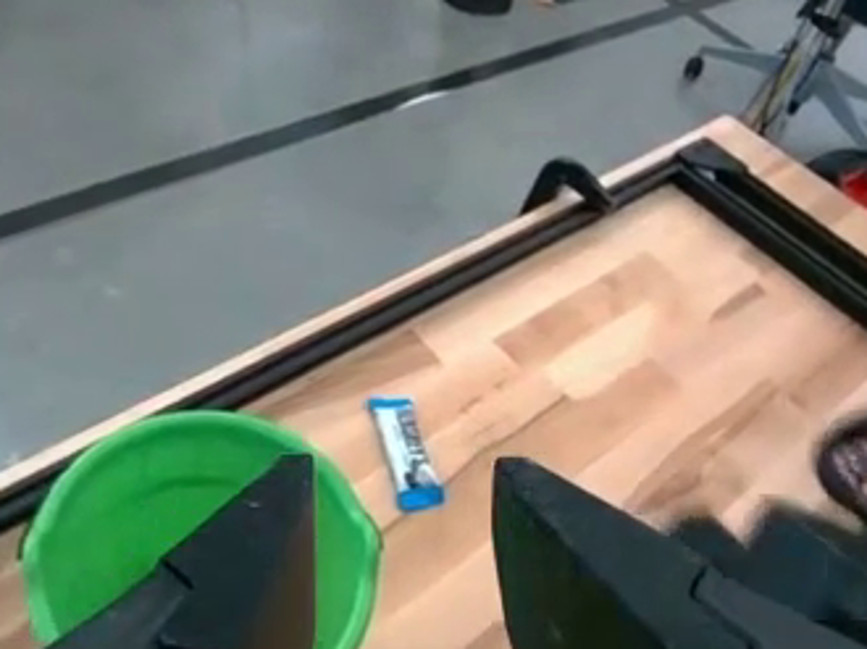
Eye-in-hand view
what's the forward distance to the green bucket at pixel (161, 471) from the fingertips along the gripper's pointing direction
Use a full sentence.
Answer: Along the gripper's pointing direction, the green bucket lies ahead of the fingertips by 32.2 cm.
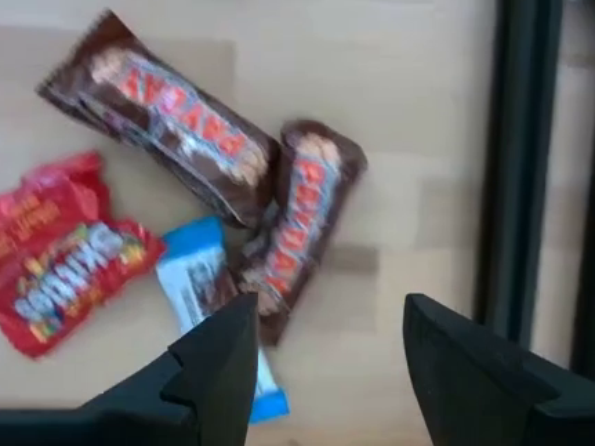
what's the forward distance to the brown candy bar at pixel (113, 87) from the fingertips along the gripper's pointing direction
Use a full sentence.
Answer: Along the gripper's pointing direction, the brown candy bar at pixel (113, 87) lies ahead of the fingertips by 8.7 cm.
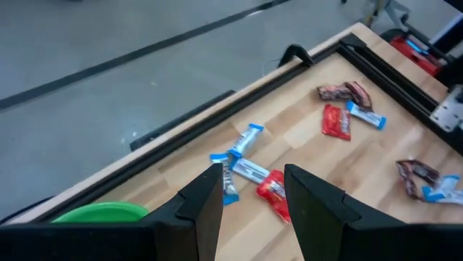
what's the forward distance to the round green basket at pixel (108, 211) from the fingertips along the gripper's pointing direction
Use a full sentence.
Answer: Along the gripper's pointing direction, the round green basket lies ahead of the fingertips by 11.9 cm.
